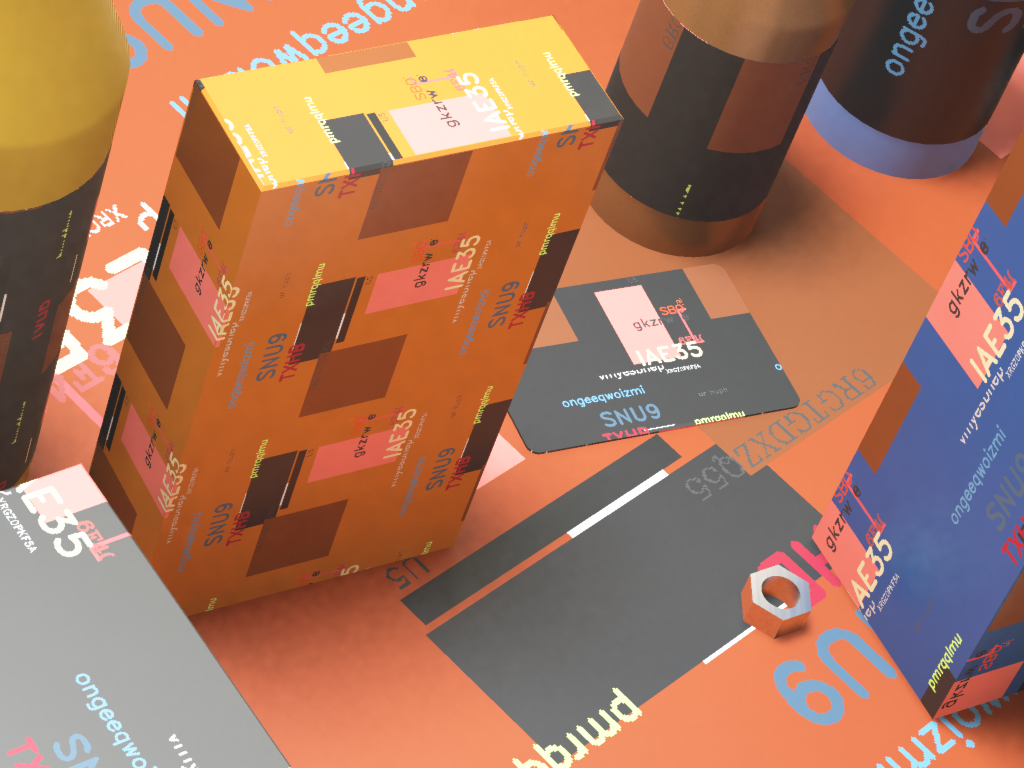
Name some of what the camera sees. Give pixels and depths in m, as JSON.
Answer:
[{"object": "card", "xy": [645, 361], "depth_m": 0.976}, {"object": "nut", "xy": [782, 590], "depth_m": 0.931}]

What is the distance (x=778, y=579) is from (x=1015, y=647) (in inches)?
2.55

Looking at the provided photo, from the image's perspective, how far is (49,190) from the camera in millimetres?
782

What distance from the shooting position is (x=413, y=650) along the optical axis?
0.890 m

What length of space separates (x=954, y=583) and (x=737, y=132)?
0.150m

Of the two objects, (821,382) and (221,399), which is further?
(821,382)

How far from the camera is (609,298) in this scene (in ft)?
3.244

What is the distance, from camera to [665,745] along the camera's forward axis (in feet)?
2.924

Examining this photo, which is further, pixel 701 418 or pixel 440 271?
pixel 701 418

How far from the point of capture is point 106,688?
2.495ft

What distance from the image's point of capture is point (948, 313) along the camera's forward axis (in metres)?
0.876

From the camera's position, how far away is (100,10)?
77.1 cm

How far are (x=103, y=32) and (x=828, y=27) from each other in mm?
250

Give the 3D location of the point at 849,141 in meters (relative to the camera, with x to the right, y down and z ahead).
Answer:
(0.100, -0.072, 1.051)

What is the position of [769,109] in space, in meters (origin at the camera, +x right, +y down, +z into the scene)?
(0.070, -0.075, 0.968)

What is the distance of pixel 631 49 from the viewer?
3.212ft

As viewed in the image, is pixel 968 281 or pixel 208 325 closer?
pixel 208 325

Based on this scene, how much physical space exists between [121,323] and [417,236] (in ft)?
0.533
